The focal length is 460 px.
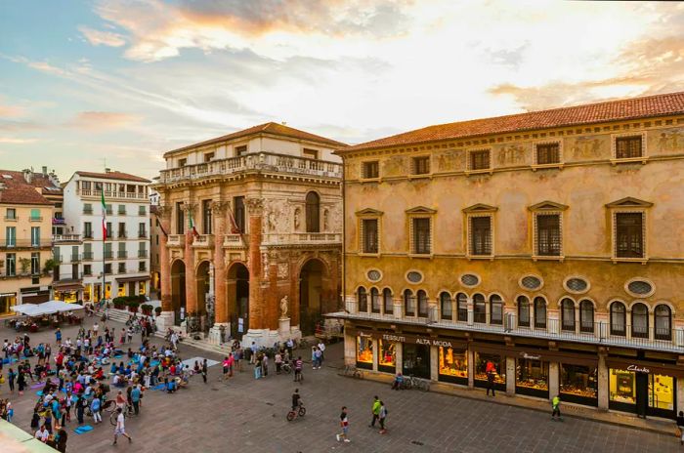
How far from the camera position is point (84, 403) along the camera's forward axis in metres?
22.4

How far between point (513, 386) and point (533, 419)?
8.49 feet

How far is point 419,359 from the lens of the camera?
26891 millimetres

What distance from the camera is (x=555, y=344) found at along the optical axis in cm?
2222

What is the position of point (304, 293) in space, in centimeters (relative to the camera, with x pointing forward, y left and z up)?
(4234, 345, -614)

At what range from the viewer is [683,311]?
20031 millimetres

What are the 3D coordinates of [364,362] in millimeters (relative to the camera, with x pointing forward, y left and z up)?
(28891, -1438, -8535)

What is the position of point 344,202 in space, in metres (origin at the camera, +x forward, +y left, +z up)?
(29.97, -0.16, 1.55)

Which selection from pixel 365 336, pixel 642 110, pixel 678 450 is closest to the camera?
pixel 678 450

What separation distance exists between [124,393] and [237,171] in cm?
1764

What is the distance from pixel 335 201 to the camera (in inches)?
1613

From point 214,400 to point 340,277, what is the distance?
17798 millimetres

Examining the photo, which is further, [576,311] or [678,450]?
[576,311]

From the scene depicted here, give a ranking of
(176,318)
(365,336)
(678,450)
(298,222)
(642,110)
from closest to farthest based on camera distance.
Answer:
(678,450), (642,110), (365,336), (298,222), (176,318)

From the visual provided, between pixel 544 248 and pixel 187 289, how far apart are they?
1197 inches

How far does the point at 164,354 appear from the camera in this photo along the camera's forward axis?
32.2m

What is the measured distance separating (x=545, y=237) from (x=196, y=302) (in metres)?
29.9

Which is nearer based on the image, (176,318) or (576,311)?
(576,311)

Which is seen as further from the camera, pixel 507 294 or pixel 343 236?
pixel 343 236

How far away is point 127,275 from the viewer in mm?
62438

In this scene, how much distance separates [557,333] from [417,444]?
29.8 ft

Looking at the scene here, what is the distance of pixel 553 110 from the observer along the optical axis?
1006 inches

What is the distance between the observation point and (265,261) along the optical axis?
35.5 m
